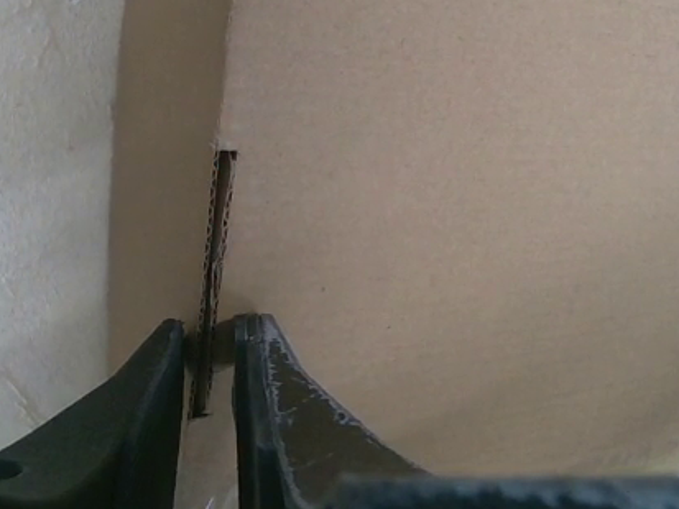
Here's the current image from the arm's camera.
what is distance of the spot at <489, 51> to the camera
15.1 cm

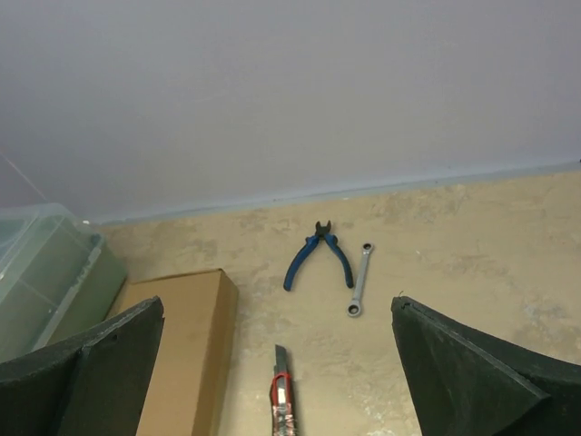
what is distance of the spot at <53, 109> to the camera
74.5 cm

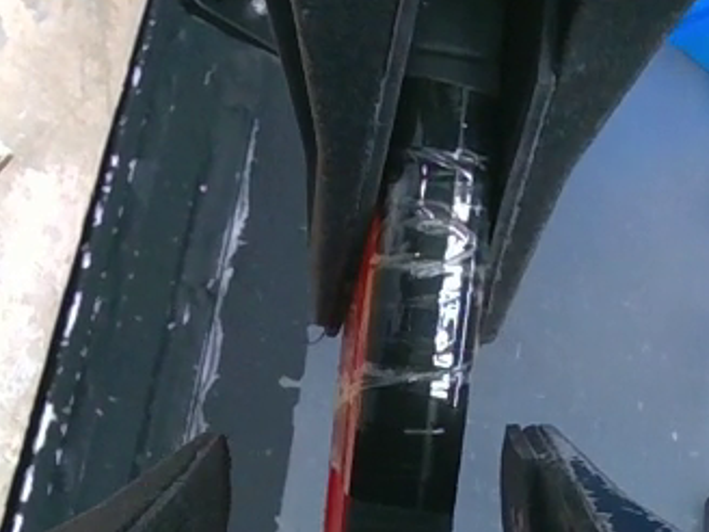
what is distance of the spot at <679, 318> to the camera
66.5 cm

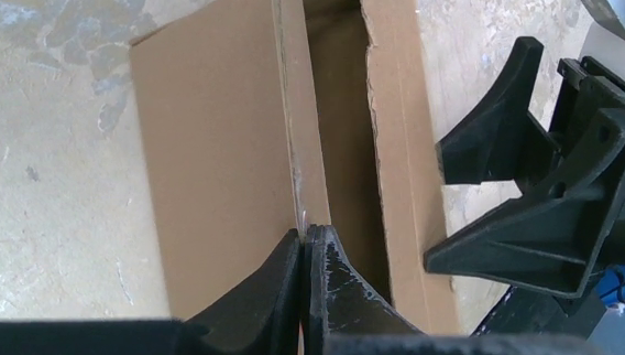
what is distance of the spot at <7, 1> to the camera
31.9 cm

